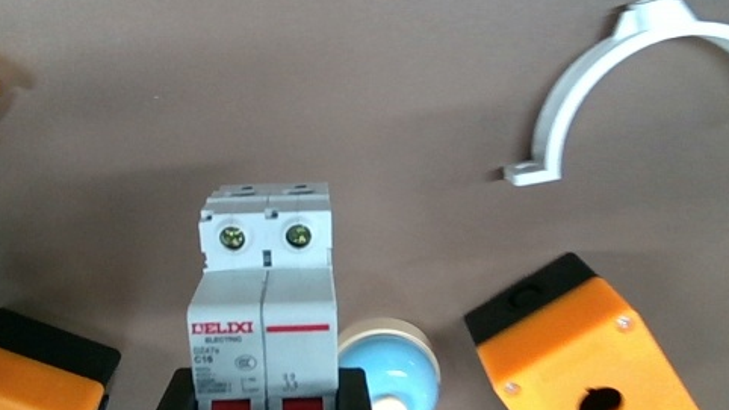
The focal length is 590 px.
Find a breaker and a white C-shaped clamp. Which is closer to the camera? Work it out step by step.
Breaker: at (262, 318), depth ≈ 14.0 cm
White C-shaped clamp: at (648, 23), depth ≈ 26.4 cm
Depths: 14.0 < 26.4
Closer: breaker
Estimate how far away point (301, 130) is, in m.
0.297
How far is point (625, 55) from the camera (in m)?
0.264
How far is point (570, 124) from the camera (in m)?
0.294
